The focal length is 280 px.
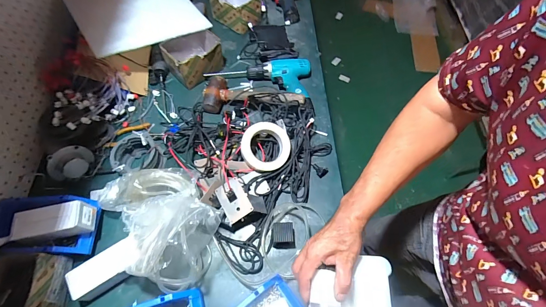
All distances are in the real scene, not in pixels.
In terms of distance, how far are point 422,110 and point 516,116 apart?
156 mm

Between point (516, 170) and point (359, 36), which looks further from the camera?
point (359, 36)

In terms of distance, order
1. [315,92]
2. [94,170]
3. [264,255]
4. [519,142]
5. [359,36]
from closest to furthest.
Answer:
[519,142]
[264,255]
[94,170]
[315,92]
[359,36]

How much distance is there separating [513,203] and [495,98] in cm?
10.7

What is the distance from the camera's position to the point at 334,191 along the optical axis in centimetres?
67.6

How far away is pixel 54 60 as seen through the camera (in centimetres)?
68.3

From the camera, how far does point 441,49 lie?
2.03 metres

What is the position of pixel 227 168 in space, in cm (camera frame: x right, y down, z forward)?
(-10.4, 3.4, 64.5)

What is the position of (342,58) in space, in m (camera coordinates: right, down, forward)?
(0.466, -0.632, 1.878)

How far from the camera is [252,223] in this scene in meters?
0.64

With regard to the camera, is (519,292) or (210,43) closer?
(519,292)

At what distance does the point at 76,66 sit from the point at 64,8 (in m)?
0.19

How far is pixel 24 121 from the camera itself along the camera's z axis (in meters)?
0.64

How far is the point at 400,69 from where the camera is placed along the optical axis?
1.87m

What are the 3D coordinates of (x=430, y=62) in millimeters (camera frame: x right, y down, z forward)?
(1068, -619, 1911)

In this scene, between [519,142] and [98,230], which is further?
[98,230]

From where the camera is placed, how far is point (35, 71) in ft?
2.25

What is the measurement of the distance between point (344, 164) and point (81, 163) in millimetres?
1193

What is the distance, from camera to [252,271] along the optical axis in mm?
588

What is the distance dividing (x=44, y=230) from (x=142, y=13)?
21.89 inches

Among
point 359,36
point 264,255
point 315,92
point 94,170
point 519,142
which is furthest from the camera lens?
point 359,36

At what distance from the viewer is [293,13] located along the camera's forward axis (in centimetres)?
93.4

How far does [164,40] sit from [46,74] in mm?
290
